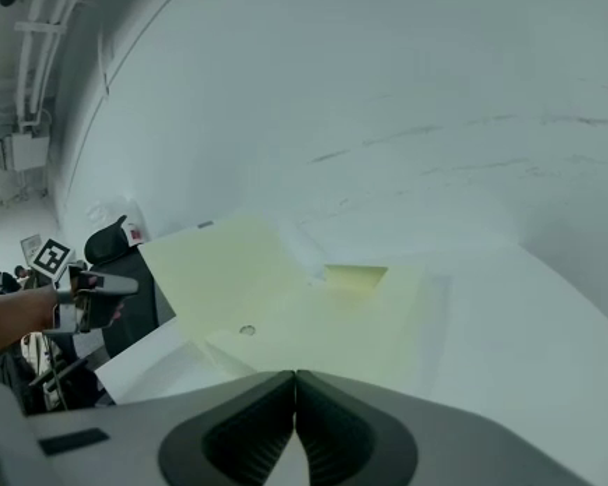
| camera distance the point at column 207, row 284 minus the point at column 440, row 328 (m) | 0.132 |
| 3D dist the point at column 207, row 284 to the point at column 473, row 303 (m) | 0.466 |
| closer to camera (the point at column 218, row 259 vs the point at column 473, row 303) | point at column 473, row 303 |
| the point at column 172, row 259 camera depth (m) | 0.369 |
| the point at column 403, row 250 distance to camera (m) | 0.549 |
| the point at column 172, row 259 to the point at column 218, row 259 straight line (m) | 0.092 |
